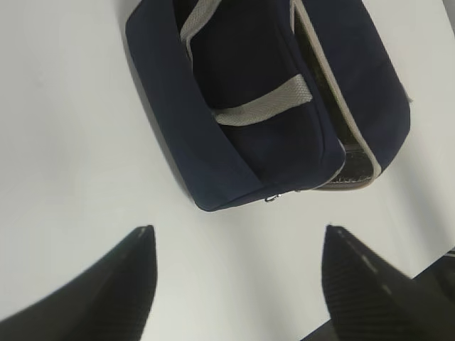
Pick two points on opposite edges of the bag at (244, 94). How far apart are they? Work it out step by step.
Actual span ≈ 24.4 cm
Edge pixels: (153, 109), (395, 71)
Apparent span = √((395 - 153)² + (109 - 71)²) = 245 px
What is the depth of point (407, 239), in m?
0.563
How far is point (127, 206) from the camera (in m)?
0.390
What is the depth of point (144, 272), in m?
0.106
